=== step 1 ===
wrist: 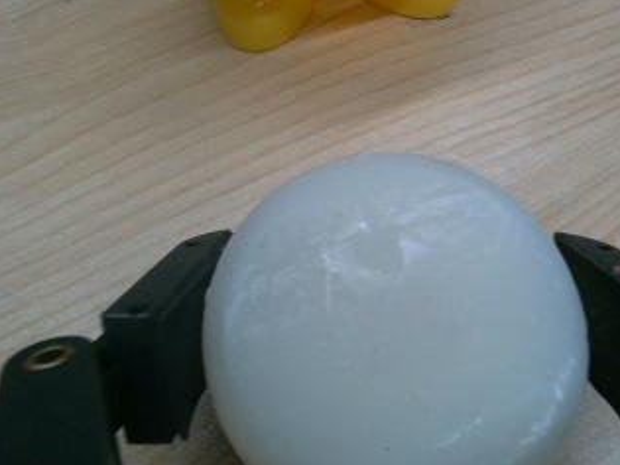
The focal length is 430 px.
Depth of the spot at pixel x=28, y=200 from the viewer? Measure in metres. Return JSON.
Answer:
{"estimate_m": 0.125}
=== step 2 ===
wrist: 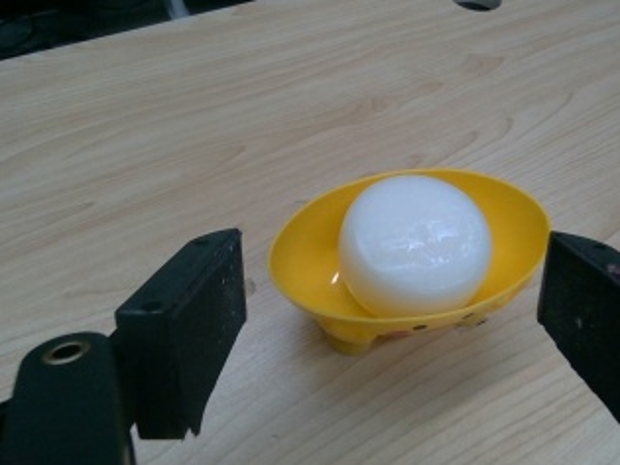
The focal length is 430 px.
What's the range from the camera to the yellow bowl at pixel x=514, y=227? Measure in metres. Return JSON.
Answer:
{"estimate_m": 0.196}
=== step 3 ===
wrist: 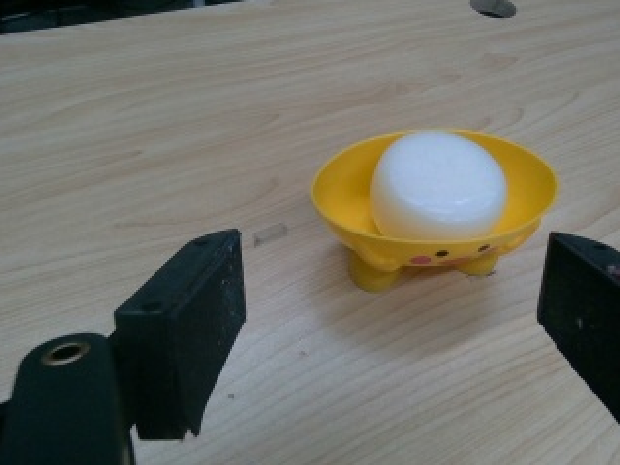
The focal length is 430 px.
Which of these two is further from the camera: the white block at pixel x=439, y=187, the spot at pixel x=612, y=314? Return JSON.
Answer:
{"estimate": "white block at pixel x=439, y=187"}
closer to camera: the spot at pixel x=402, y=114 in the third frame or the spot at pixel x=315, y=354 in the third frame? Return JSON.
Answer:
{"estimate": "spot at pixel x=315, y=354 in the third frame"}
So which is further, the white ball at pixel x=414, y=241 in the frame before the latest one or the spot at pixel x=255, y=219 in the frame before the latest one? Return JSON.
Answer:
{"estimate": "spot at pixel x=255, y=219 in the frame before the latest one"}
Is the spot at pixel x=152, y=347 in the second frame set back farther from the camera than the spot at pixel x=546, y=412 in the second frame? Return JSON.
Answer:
{"estimate": false}
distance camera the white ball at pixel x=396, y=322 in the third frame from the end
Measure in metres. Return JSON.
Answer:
{"estimate_m": 0.065}
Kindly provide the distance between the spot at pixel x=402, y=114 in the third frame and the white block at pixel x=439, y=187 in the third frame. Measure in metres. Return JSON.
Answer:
{"estimate_m": 0.149}
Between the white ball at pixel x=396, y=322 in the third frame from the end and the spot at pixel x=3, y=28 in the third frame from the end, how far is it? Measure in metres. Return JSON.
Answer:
{"estimate_m": 0.174}
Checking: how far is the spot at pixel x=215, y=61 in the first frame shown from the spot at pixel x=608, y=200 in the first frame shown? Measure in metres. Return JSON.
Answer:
{"estimate_m": 0.130}
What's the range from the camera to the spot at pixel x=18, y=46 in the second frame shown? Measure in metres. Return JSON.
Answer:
{"estimate_m": 1.532}
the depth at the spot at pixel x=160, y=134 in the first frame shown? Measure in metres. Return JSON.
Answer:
{"estimate_m": 0.133}
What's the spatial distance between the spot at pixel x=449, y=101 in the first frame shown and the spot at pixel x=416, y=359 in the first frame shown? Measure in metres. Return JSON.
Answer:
{"estimate_m": 0.098}
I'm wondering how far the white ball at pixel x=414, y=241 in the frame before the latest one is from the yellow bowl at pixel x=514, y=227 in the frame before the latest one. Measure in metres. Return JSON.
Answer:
{"estimate_m": 0.061}
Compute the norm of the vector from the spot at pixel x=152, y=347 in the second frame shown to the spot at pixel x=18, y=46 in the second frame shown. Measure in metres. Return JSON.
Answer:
{"estimate_m": 1.861}
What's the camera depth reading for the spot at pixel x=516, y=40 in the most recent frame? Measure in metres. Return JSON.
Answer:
{"estimate_m": 0.396}
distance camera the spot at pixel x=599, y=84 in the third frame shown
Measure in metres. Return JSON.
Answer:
{"estimate_m": 0.356}
